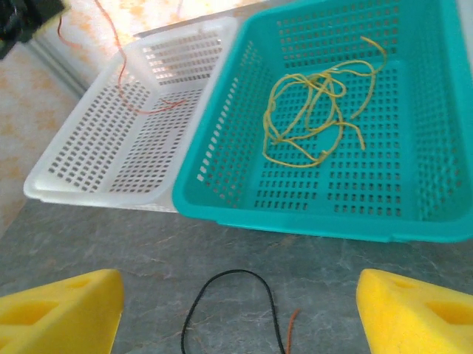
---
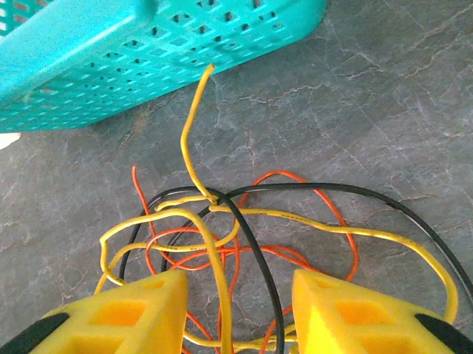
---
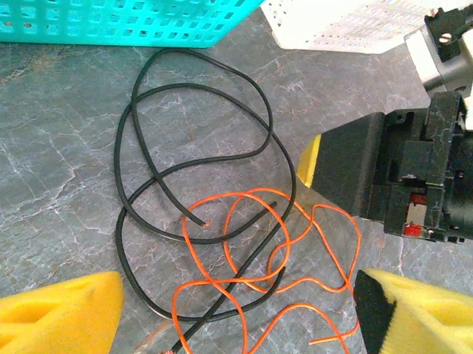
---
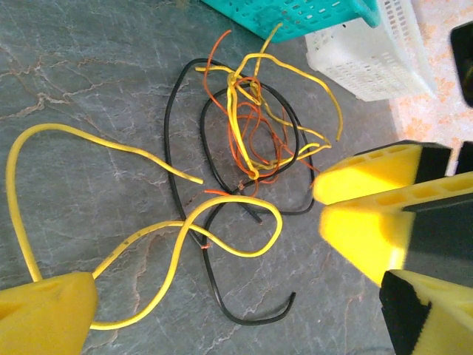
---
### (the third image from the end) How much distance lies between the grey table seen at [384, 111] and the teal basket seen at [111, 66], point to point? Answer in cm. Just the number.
12.0

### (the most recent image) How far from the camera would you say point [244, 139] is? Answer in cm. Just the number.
25.7

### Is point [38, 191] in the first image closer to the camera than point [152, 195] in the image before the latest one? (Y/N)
N.

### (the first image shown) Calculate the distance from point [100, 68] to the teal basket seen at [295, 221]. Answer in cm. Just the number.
65.8

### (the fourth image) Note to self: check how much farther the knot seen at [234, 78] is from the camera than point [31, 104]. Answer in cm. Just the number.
5.4

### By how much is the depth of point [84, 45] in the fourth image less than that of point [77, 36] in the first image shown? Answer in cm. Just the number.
44.6

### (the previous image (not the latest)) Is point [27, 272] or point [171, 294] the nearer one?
point [27, 272]

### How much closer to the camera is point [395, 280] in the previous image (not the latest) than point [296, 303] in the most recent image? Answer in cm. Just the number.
17.3

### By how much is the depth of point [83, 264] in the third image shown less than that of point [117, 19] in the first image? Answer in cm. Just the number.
41.2

